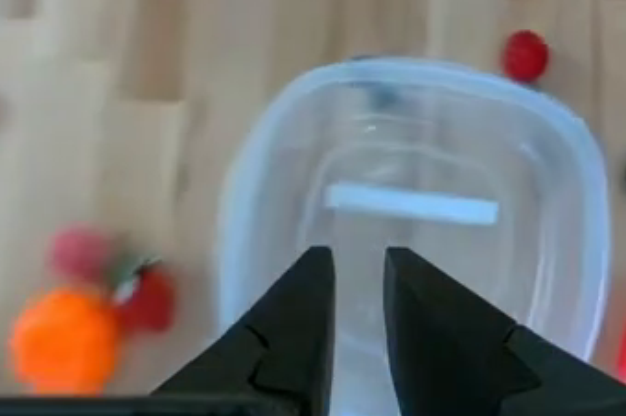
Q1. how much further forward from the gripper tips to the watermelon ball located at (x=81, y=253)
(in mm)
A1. 188

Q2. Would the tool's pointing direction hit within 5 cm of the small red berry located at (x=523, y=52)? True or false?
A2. false

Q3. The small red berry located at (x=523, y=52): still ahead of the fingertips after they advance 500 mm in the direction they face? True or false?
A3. false

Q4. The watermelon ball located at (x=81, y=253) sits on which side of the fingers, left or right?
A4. left

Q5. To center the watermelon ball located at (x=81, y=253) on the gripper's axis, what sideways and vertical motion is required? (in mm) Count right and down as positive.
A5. [-135, 93]

